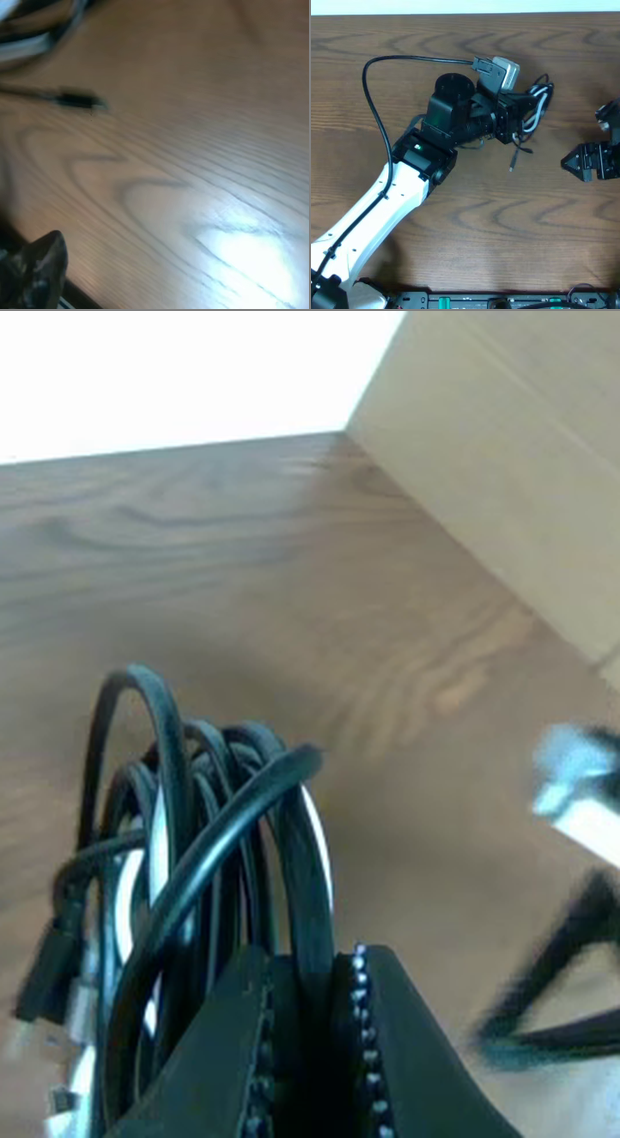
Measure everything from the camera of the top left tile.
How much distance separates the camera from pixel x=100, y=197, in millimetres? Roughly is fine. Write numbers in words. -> Three hundred forty-eight millimetres.
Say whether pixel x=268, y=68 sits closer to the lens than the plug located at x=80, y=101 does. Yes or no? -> Yes.
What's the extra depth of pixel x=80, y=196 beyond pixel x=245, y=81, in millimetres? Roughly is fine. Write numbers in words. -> One hundred thirty-eight millimetres.
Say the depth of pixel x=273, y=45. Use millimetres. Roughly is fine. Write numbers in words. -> Two hundred fifteen millimetres.
